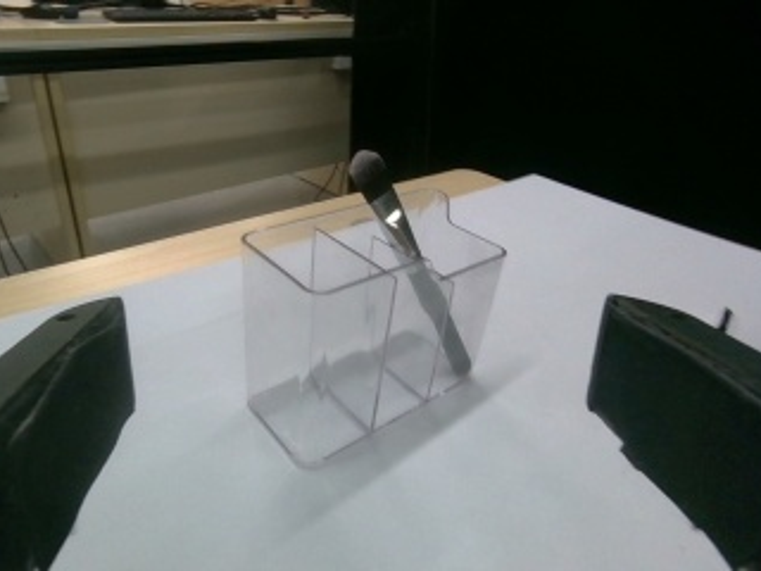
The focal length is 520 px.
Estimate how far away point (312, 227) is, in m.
0.255
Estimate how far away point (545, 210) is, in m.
0.540
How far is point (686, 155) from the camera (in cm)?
80.4
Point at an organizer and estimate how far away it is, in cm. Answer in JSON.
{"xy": [367, 315], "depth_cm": 21.6}
